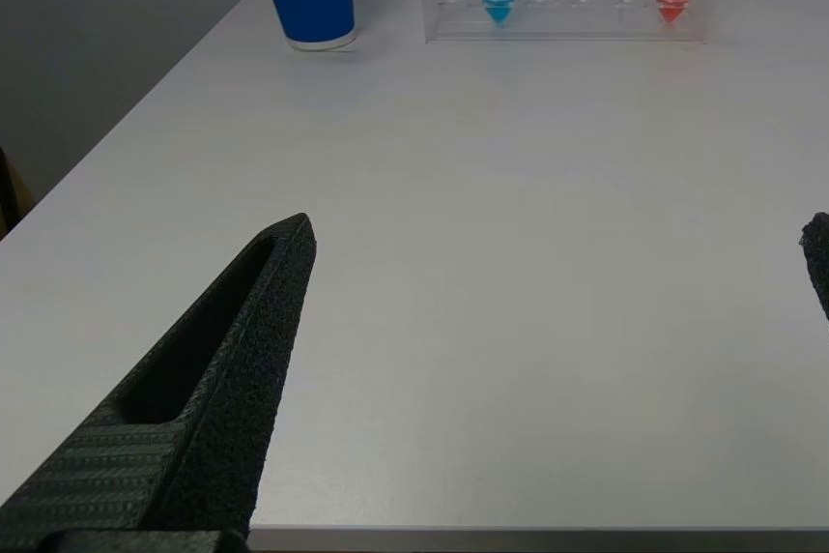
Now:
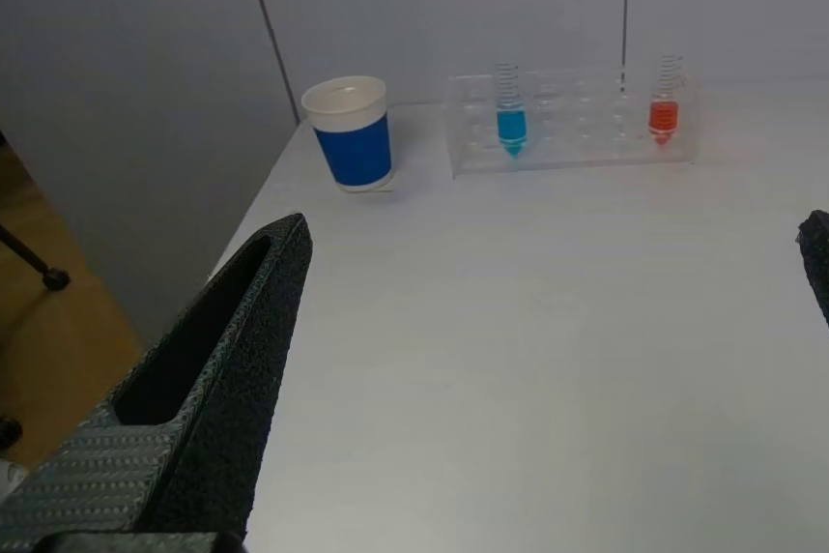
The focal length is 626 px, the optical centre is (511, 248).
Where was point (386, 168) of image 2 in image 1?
[348, 25]
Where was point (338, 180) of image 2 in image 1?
[289, 34]
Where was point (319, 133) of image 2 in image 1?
out of view
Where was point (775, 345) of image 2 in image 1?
[808, 217]
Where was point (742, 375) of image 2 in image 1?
[769, 245]
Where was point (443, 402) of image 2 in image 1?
[395, 258]
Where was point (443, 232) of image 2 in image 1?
[410, 91]
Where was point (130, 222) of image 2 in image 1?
[58, 110]
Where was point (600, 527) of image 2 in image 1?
[592, 402]
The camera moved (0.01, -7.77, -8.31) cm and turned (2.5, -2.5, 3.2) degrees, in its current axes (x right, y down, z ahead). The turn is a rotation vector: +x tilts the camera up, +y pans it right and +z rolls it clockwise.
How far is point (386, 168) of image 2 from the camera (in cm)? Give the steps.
Match in image 1: (348, 25)
Lens distortion: small
Without the rotation = (348, 25) rotated by (-2.5, 2.5, -3.2) degrees = (368, 66)
Disparity in y = 66 - 168 = -102 px
Pixels from centre = 66 - 248 = -182 px
Depth = (focal length * move down - pixels from centre * move ahead) / disparity = (626 * (-7.77) - (-182) * (-8.31)) / (-102) = (-4864.02 - 1512.42) / (-102) = -6376.44 / (-102) = 62.5 cm
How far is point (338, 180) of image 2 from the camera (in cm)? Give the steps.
Match in image 1: (289, 34)
Lens distortion: small
Without the rotation = (289, 34) rotated by (-2.5, 2.5, -3.2) degrees = (312, 78)
Disparity in y = 78 - 180 = -102 px
Pixels from centre = 78 - 248 = -170 px
Depth = (focal length * move down - pixels from centre * move ahead) / disparity = (626 * (-7.77) - (-170) * (-8.31)) / (-102) = (-4864.02 - 1412.7) / (-102) = -6276.72 / (-102) = 61.5 cm
